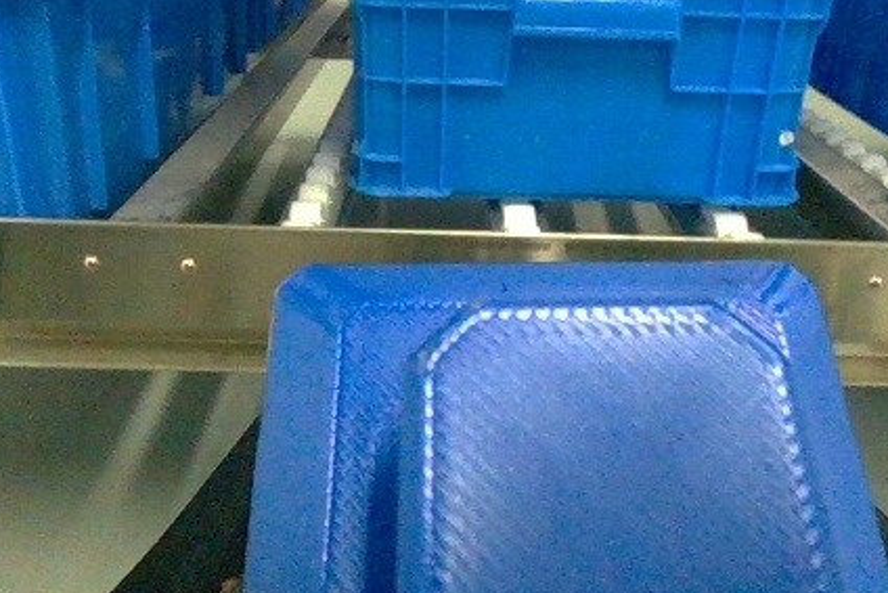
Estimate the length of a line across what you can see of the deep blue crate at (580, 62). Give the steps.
True size: about 28.9 cm
Endpoints: (356, 57), (806, 69)
Apparent size = sqrt((806 - 356)^2 + (69 - 57)^2) = 450 px
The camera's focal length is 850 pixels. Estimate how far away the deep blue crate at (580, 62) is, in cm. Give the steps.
Depth = focal length * true size / apparent size = 850 * 28.9 / 450 = 54.6 cm
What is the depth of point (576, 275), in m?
0.07
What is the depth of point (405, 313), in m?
0.07
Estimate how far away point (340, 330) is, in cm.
6.6
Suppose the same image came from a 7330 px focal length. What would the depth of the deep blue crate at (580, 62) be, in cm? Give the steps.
Depth = focal length * true size / apparent size = 7330 * 28.9 / 450 = 470.7 cm
